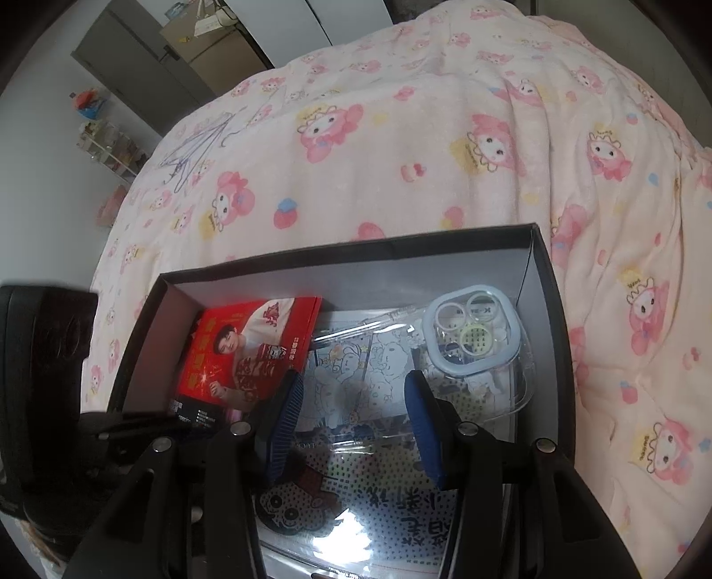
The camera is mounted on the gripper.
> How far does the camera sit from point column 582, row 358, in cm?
Approx. 18.1 centimeters
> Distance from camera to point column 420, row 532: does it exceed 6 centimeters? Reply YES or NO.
YES
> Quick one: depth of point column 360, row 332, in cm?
Approx. 16.4 centimeters
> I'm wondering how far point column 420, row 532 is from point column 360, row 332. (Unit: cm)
Approx. 11.8 centimeters
